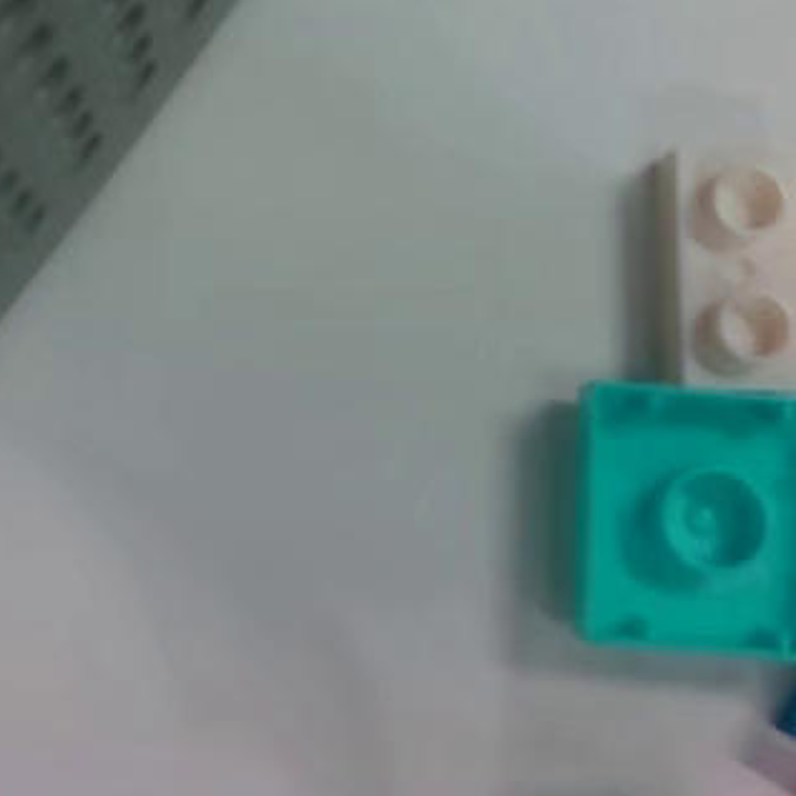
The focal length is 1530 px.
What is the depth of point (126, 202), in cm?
20.7
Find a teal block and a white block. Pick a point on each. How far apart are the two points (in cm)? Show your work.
Teal block: at (719, 493), depth ≈ 19.2 cm
White block: at (729, 204), depth ≈ 19.6 cm
Gap in the image plane ≈ 3.6 cm
Depth gap = 19.6 - 19.2 = 0.4 cm
Distance = √(gap in the image plane² + depth gap²) = √(3.6² + 0.4²) = 3.6 cm
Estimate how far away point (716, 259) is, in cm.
19.6
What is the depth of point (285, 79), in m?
0.209
